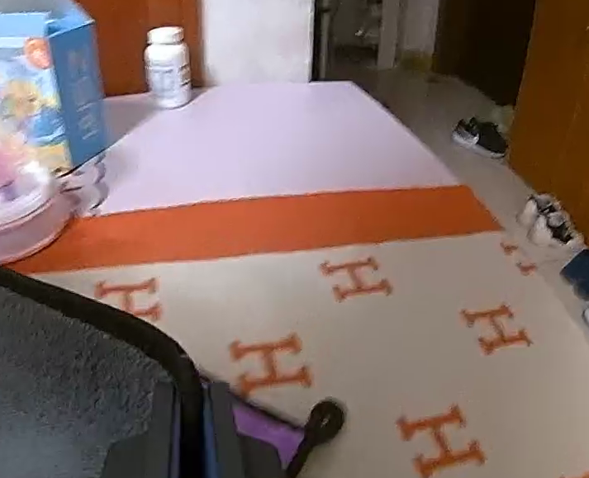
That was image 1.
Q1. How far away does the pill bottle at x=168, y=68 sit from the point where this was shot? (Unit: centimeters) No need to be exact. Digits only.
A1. 60

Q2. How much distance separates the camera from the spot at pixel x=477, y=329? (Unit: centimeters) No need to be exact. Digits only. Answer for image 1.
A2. 36

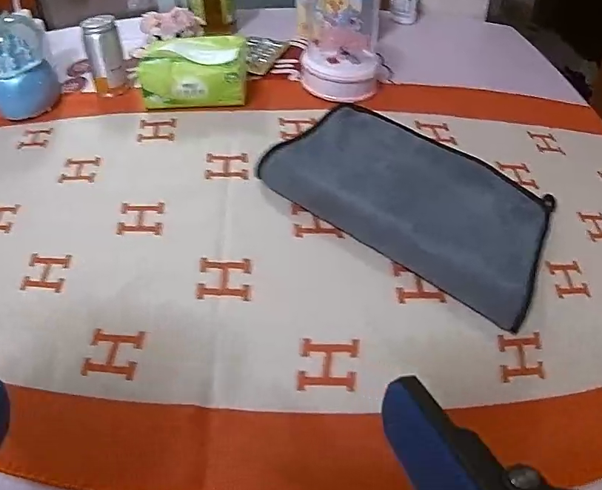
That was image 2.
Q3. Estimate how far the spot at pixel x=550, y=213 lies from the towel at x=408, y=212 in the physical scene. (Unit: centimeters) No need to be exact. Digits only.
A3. 19

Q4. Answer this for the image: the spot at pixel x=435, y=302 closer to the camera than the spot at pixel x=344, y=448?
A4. No.

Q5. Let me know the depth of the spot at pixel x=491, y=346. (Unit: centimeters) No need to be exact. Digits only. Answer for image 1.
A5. 35

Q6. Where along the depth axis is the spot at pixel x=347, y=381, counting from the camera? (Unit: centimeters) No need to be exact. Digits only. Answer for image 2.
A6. 34

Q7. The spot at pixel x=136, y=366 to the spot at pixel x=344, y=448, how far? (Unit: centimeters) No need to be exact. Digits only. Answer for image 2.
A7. 17

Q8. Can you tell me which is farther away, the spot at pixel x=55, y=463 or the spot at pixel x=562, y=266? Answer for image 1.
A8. spot at pixel x=562, y=266

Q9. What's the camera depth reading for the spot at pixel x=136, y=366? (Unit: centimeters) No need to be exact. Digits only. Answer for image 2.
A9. 33

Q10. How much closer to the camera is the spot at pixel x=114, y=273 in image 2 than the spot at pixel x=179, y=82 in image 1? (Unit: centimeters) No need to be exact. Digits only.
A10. 23

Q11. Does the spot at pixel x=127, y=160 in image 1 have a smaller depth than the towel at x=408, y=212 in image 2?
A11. No.

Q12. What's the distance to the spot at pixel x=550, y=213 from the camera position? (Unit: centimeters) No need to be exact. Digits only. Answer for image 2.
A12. 47

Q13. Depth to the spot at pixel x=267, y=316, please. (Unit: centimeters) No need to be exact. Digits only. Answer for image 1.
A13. 36

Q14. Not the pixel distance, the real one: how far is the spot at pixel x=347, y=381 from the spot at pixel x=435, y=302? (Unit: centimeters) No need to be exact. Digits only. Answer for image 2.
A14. 11

